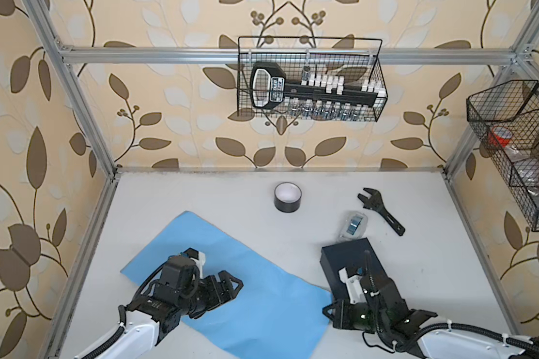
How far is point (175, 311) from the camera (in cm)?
65.1
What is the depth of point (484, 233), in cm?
109.9
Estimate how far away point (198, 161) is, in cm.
124.3
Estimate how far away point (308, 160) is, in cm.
123.9
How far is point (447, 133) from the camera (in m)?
1.139
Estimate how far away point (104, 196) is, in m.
1.228
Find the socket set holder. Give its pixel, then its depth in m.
(316, 96), 0.858 m
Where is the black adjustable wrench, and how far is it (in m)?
(375, 201), 1.127 m
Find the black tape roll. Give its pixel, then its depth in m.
(287, 195), 1.145 m
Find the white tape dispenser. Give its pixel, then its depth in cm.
(354, 226), 102.1 cm
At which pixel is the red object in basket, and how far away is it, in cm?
(498, 138), 81.4 cm
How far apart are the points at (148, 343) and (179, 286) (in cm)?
12.6
